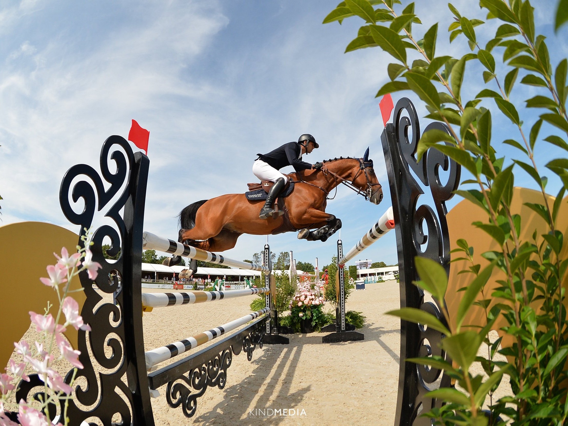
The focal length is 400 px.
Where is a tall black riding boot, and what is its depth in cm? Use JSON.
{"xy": [271, 199], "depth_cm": 443.9}
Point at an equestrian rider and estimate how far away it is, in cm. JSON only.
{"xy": [279, 162], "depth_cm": 502.3}
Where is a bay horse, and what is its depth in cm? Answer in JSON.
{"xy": [298, 204], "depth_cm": 452.5}
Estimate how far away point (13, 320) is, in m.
1.943
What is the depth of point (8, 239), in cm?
193.8
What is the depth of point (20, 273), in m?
1.962
